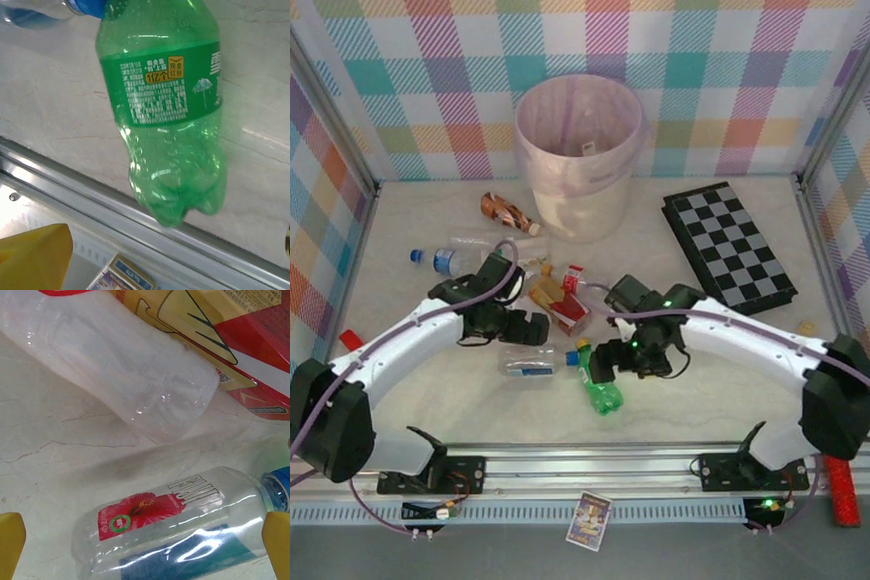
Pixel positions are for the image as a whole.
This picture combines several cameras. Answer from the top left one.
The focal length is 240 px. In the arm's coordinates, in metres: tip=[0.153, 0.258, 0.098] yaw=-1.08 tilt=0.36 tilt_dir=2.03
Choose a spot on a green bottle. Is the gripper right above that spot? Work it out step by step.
Green bottle: at (165, 121)
Spot straight below the gripper: (205, 177)
Gap right in the image ≈ -0.016 m
Gap up in the image ≈ 0.036 m
Image right, in the arm's axes = (cos(yaw), sin(yaw)) = (cos(-1.08), sin(-1.08)) = (0.471, -0.882)
Image up, in the arm's axes = (-sin(yaw), cos(yaw)) = (0.882, 0.471)
Move = gap right × image right + gap up × image up = -0.016 × (0.471, -0.882) + 0.036 × (0.882, 0.471) = (0.024, 0.031) m
Goal = tip + move = (0.153, 0.258) + (0.024, 0.031) = (0.177, 0.289) m
Length of the move = √(0.024² + 0.031²) = 0.039 m
Lined up (within 0.02 m)? 0.039 ≥ 0.02, so no
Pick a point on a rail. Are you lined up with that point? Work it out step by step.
Rail: at (74, 187)
Spot straight below the gripper: (205, 177)
Gap right in the image ≈ -0.154 m
Gap up in the image ≈ -0.078 m
Image right, in the arm's axes = (cos(yaw), sin(yaw)) = (cos(-1.08), sin(-1.08)) = (0.471, -0.882)
Image up, in the arm's axes = (-sin(yaw), cos(yaw)) = (0.882, 0.471)
Move = gap right × image right + gap up × image up = -0.154 × (0.471, -0.882) + (-0.078) × (0.882, 0.471) = (-0.141, 0.099) m
Goal = tip + move = (0.153, 0.258) + (-0.141, 0.099) = (0.012, 0.357) m
Length of the move = √((-0.141)² + 0.099²) = 0.172 m
Lined up (within 0.02 m)? 0.172 ≥ 0.02, so no
